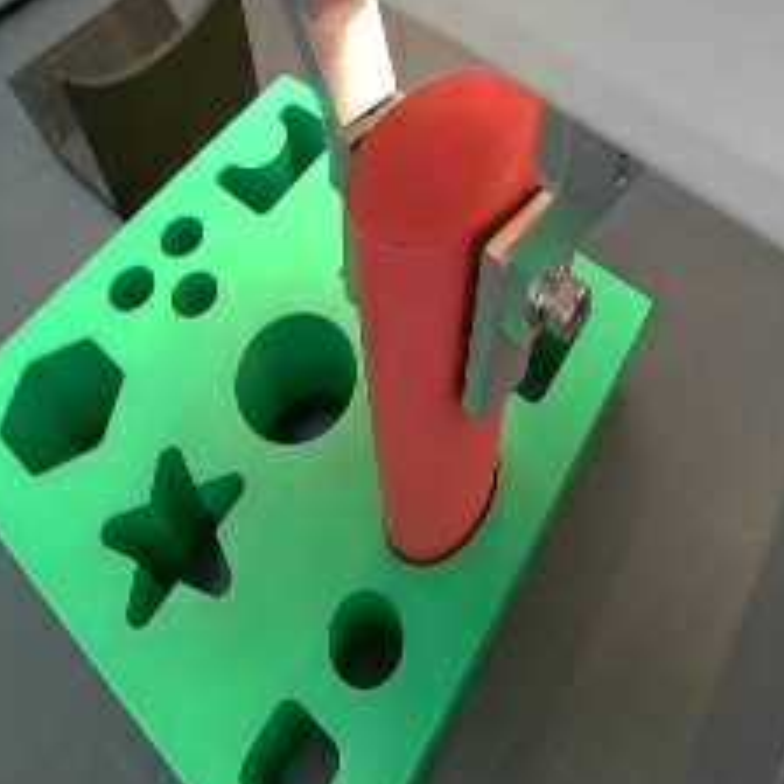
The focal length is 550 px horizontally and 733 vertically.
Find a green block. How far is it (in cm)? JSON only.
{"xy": [141, 449], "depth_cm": 22.2}
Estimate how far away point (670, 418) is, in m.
0.274
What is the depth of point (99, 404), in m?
0.271
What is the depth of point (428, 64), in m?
0.397
